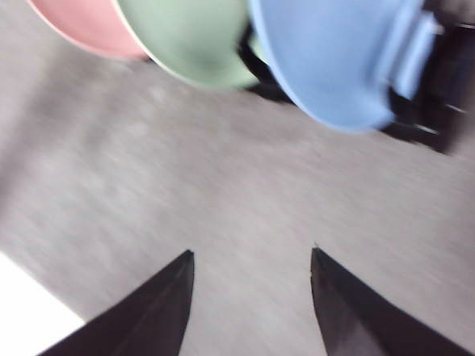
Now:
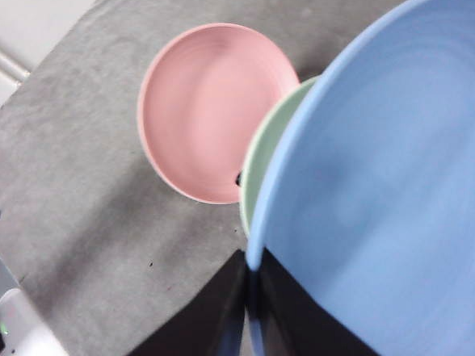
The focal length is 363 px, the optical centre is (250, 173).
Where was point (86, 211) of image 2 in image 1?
[7, 125]
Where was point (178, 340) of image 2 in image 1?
on the gripper
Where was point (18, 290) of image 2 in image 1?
out of view
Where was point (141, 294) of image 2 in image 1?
[72, 180]
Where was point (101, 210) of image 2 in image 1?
[21, 119]
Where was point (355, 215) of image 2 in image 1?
out of view
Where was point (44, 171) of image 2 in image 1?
out of view
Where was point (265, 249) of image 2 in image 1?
on the gripper
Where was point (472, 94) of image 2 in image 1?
out of view
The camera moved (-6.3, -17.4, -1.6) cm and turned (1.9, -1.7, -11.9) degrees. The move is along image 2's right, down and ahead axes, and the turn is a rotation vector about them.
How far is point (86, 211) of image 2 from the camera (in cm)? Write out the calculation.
In image 1: (7, 125)
Lens distortion: small
Without the rotation = (7, 125) rotated by (-1.9, 1.7, 11.9) degrees = (37, 91)
Disparity in y = 91 - 211 = -120 px
Pixels from centre = 91 - 173 = -82 px
Depth = (focal length * move down - pixels from centre * move ahead) / disparity = (363 * (-17.4) - (-82) * (-1.6)) / (-120) = (-6316.2 - 131.2) / (-120) = -6447.4 / (-120) = 53.7 cm
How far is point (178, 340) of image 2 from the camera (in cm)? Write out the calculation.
In image 1: it moves with the camera, so can't triangulate
Estimated depth ≈ 7.2 cm
